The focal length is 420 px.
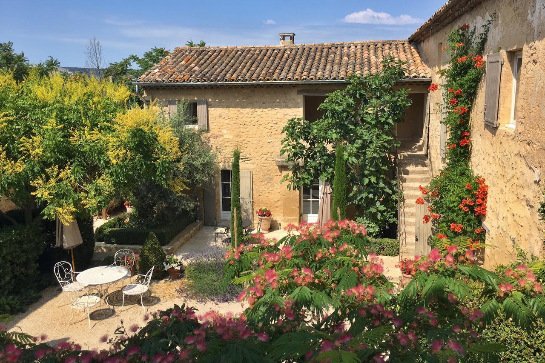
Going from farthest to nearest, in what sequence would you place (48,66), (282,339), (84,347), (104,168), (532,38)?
(48,66)
(104,168)
(84,347)
(532,38)
(282,339)

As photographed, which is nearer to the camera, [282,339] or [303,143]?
[282,339]

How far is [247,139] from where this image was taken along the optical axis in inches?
537

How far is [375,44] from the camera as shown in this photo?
14.9 m

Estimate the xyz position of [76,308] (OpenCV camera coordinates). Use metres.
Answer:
(-4.06, 2.64, 8.68)

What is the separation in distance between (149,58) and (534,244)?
2513cm

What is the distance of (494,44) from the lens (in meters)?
7.11

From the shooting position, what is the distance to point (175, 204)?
12938 mm

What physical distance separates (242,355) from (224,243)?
10025 millimetres

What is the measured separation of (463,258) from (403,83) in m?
9.88

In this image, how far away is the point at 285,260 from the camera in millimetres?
4484

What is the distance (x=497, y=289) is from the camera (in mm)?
3307

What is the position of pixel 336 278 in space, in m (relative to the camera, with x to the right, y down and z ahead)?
(0.60, 0.93, 3.97)

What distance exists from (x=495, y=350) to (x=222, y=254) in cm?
866

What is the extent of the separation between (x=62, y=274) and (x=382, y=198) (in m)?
8.68

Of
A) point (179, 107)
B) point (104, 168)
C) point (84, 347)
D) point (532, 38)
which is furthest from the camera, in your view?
point (179, 107)

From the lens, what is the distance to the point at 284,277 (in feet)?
13.0

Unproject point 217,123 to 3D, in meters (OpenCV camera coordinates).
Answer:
(-1.80, -1.92, 13.75)

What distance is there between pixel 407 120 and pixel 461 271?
492 inches

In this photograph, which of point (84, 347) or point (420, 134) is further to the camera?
point (420, 134)

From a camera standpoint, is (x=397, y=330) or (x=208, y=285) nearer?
(x=397, y=330)

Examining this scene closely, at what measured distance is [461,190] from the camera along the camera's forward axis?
811 centimetres

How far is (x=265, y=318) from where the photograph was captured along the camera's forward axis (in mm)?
3434
